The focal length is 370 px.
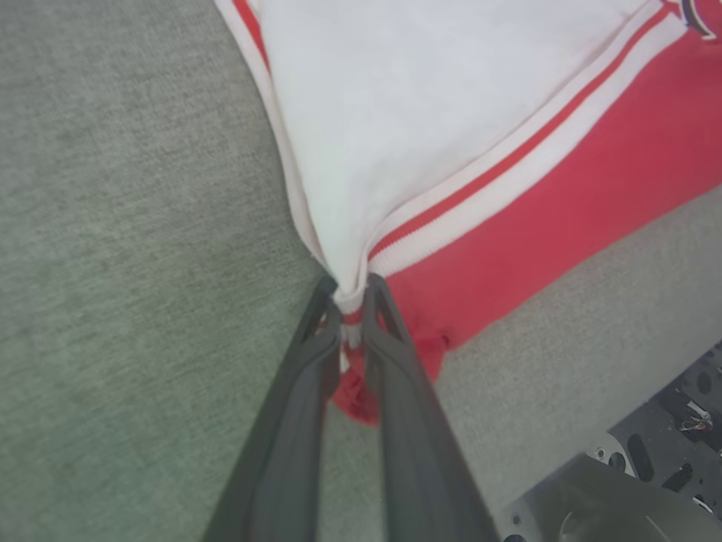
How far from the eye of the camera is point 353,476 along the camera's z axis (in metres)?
0.115

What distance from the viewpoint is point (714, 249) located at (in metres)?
0.147

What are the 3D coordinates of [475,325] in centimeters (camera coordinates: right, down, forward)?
(3.7, 1.8, 11.9)

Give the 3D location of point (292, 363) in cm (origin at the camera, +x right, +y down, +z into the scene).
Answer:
(-1.4, 1.9, 7.6)

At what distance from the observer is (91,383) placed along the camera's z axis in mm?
95

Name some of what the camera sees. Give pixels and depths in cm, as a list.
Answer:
- white panel [413, 112]: 10.6 cm

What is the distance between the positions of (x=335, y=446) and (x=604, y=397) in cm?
10.3

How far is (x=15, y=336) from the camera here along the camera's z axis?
0.091 metres

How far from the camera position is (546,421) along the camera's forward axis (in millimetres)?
131

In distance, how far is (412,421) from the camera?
0.212 ft

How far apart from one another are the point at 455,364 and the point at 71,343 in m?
0.110

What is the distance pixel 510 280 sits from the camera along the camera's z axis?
0.389 ft

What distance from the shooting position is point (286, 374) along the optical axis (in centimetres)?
7.3

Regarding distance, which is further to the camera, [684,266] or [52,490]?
[684,266]

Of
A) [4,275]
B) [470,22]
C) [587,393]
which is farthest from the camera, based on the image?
[587,393]

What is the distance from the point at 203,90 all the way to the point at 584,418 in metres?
0.169

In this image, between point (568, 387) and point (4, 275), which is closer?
point (4, 275)
